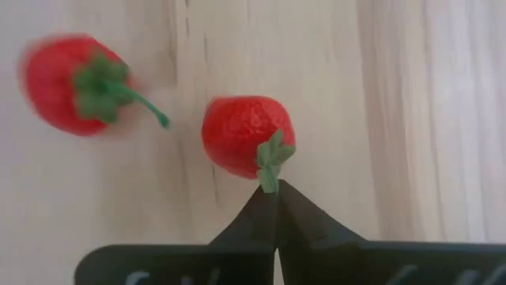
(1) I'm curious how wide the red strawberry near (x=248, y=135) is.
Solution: Around 4.2 cm.
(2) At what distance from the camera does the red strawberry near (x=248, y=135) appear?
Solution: Around 10.5 cm.
